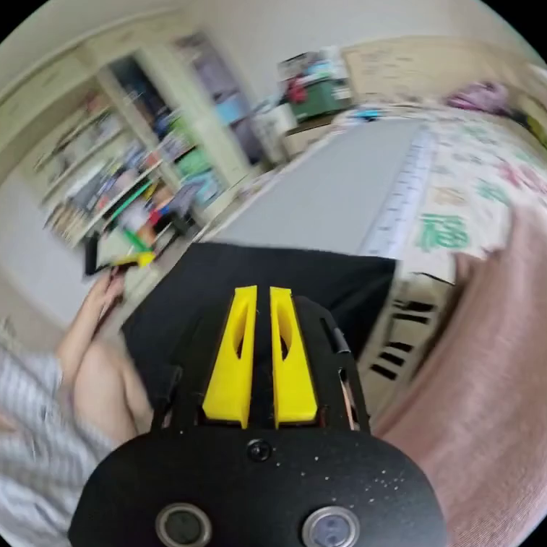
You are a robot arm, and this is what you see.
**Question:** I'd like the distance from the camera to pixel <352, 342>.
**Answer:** 0.3 m

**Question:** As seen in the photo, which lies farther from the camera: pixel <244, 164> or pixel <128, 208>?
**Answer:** pixel <244, 164>

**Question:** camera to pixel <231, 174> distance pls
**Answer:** 3.4 m

